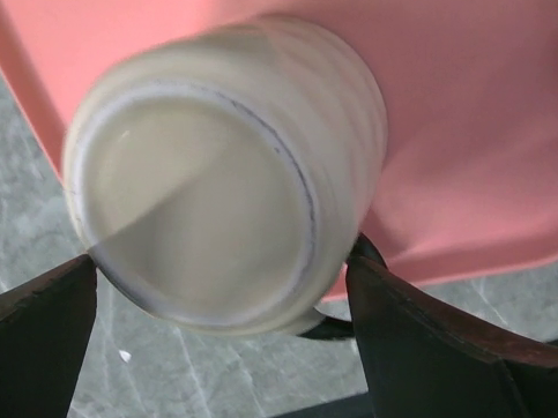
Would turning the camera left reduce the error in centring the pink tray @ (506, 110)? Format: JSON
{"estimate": "no"}
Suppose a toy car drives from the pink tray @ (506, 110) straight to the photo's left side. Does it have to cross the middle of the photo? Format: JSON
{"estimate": "yes"}
